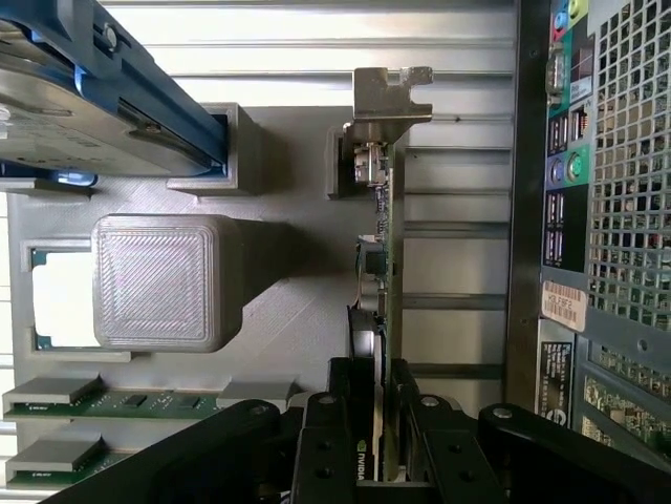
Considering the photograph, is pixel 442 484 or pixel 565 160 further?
pixel 565 160

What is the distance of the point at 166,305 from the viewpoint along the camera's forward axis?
0.083m

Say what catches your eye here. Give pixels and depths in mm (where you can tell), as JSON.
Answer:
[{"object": "grey holder", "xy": [281, 271]}, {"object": "gpu", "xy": [385, 253], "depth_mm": 154}]

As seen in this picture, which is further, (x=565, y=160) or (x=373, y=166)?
(x=565, y=160)

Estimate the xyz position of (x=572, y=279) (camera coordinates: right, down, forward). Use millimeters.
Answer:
(104, 10, 179)

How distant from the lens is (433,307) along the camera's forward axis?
9.07 inches

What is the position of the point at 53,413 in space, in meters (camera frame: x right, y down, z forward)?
(-0.144, 0.080, 0.209)

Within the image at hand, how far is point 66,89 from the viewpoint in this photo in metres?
0.094

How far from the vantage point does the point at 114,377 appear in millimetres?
234

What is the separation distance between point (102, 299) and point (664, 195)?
0.520 feet

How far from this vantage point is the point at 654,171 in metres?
0.131

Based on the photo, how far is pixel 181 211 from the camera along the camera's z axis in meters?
0.225

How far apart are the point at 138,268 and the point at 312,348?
155mm

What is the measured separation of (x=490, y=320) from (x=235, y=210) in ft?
0.501

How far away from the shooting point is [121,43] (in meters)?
0.100

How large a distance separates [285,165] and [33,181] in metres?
0.119

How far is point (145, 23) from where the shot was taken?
223 millimetres

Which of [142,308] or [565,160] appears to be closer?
[142,308]
